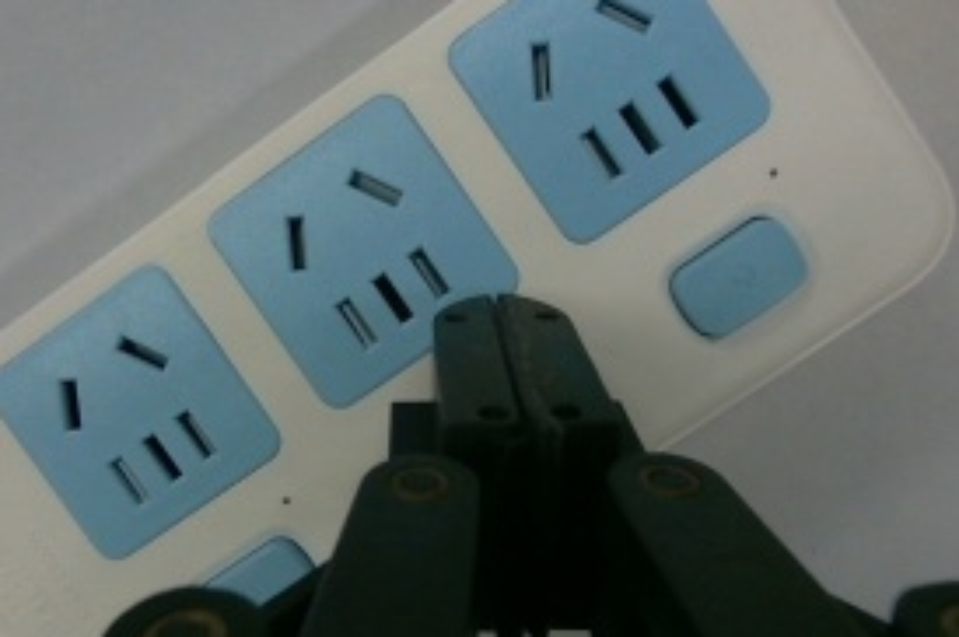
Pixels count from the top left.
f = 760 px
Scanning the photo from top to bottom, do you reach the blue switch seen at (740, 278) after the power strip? yes
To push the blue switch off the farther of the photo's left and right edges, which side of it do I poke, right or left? right
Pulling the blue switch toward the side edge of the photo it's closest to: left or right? right
